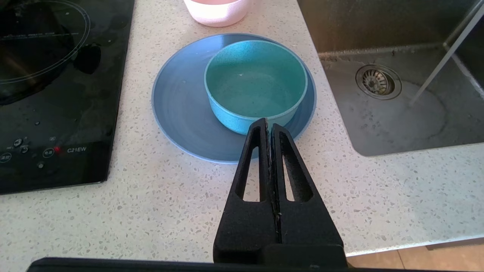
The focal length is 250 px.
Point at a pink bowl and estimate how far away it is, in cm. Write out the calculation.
Pixel: (217, 13)
Edge pixels: (190, 13), (246, 13)
Apparent size = 246 − 190 = 56 px
True size ≈ 8.9 cm
Distance from the camera = focal length × true size / apparent size = 250 × 8.9 / 56 = 39.7 cm
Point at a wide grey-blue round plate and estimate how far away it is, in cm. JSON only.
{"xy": [192, 127], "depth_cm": 28.5}
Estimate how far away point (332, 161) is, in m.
0.278
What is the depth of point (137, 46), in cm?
36.3
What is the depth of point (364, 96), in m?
0.599
